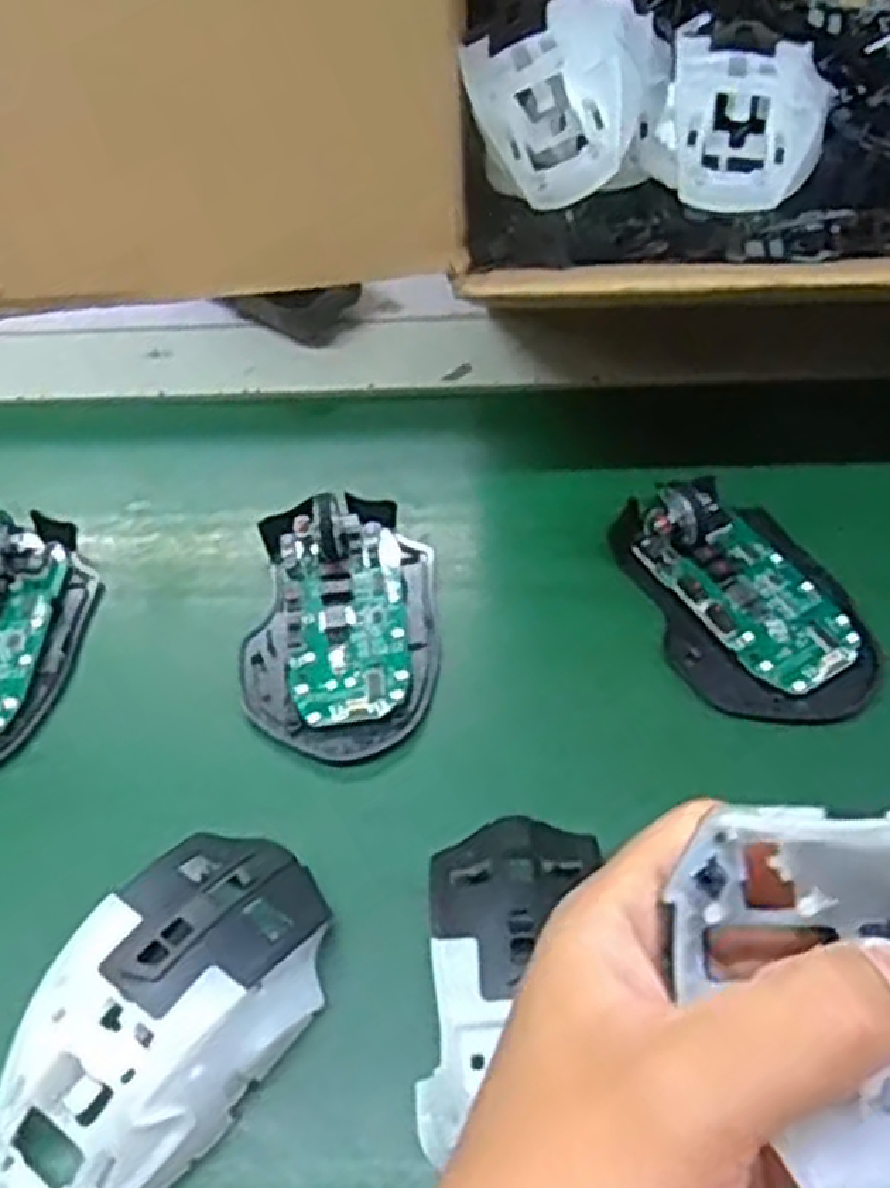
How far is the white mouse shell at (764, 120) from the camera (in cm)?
41.7
